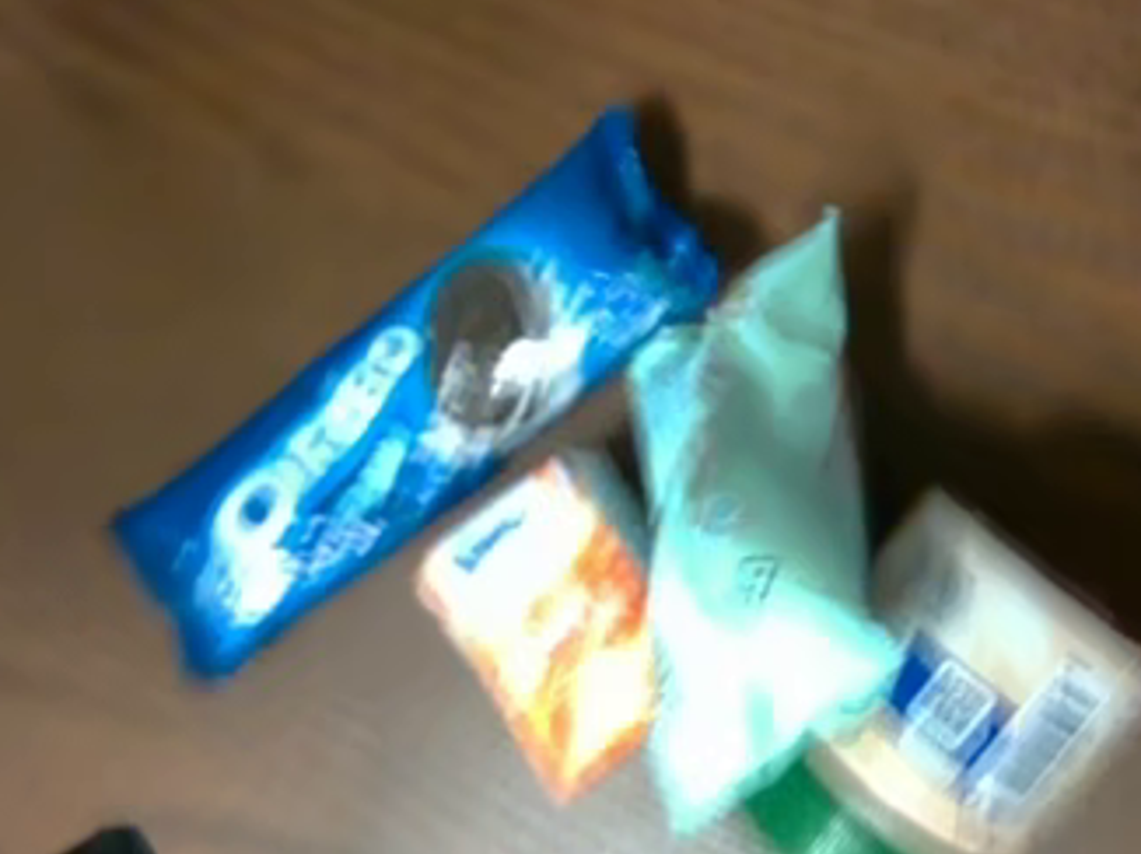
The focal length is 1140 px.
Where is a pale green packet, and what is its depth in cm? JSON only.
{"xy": [775, 652], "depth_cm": 22.6}
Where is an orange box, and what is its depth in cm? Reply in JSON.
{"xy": [533, 572], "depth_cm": 29.3}
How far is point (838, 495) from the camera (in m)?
0.25
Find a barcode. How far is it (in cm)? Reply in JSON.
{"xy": [1055, 715], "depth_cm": 22.6}
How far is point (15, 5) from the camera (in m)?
0.37
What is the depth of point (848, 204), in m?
0.29
